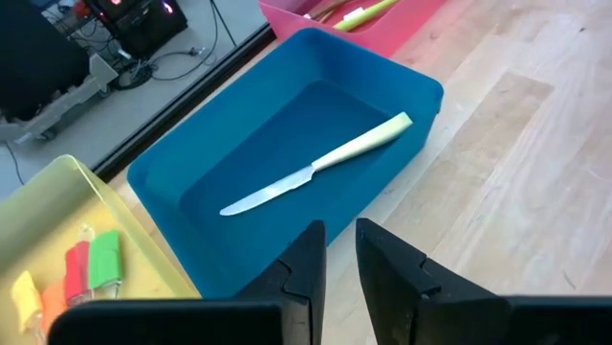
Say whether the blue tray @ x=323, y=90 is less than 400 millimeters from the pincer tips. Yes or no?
Yes.
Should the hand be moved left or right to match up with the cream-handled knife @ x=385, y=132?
Right.
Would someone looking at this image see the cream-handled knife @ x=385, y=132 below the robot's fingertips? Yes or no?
No.
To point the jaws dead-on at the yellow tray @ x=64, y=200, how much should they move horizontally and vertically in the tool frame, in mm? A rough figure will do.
298 millimeters left, 95 millimeters down.
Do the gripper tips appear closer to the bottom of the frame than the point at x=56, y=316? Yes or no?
No.
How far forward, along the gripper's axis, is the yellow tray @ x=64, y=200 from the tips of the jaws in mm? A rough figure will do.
~231 millimeters.
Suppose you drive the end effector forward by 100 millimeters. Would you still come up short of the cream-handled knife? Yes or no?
Yes.
